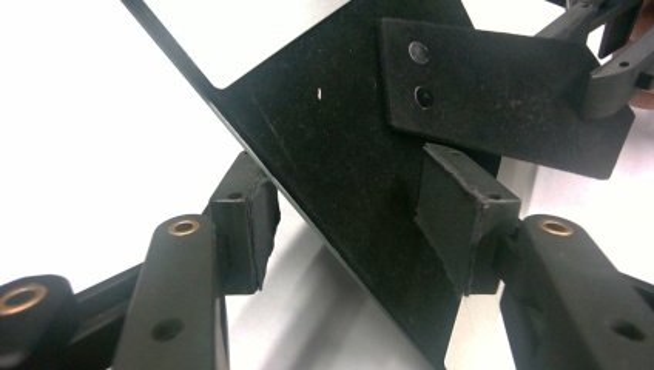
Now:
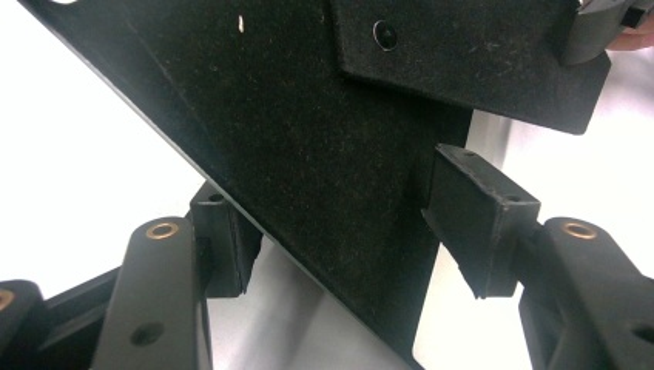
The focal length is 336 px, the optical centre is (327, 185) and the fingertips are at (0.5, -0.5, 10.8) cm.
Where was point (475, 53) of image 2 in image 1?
[500, 109]
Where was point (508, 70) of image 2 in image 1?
[530, 122]
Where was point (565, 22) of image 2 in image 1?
[583, 82]
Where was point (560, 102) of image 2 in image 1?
[583, 150]
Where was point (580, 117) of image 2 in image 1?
[604, 164]
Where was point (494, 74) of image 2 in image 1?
[517, 126]
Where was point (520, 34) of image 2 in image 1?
[541, 93]
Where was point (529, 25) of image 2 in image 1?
[550, 85]
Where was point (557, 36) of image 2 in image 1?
[576, 94]
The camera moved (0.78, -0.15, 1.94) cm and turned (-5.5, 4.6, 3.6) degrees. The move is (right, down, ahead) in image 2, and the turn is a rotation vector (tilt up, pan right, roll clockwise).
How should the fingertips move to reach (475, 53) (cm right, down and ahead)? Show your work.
In image 1: (500, 109)
Lens distortion: small
With the camera's turn undone = (500, 109) rotated by (5.5, -4.6, -3.6) degrees = (465, 68)
Disparity in y = 68 - 53 = 15 px
Pixels from centre = 68 - 185 = -117 px
Depth = (focal length * move down - pixels from centre * move ahead) / disparity = (336 * (-0.15) - (-117) * 1.94) / 15 = (-50.4 - (-226.98)) / 15 = 176.58 / 15 = 11.8 cm
Right of the camera = (x - centre x) * depth / focal length = (475 - 327) * 11.8 / 336 = 5.2 cm
Down from the camera = (y - centre y) * depth / focal length = (53 - 185) * 11.8 / 336 = -4.6 cm
Offset = (right, down, depth) - fingertips = (5.2, -4.6, 11.8) - (0.5, -0.5, 10.8) = (4.7, -4.1, 1.0) cm
Is that point where the fingertips would close? no
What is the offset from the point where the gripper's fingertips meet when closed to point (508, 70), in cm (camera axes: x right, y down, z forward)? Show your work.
In image 1: (530, 122)
Lens distortion: small, but the shift is too small to rely on once the turn is undone
Depth ≈ 12.1 cm
Right of the camera = (x - centre x) * depth / focal length = (508 - 327) * 12.1 / 336 = 6.5 cm
Down from the camera = (y - centre y) * depth / focal length = (70 - 185) * 12.1 / 336 = -4.1 cm
Offset = (right, down, depth) - fingertips = (6.5, -4.1, 12.1) - (0.5, -0.5, 10.8) = (6.0, -3.6, 1.3) cm
Is that point where the fingertips would close? no
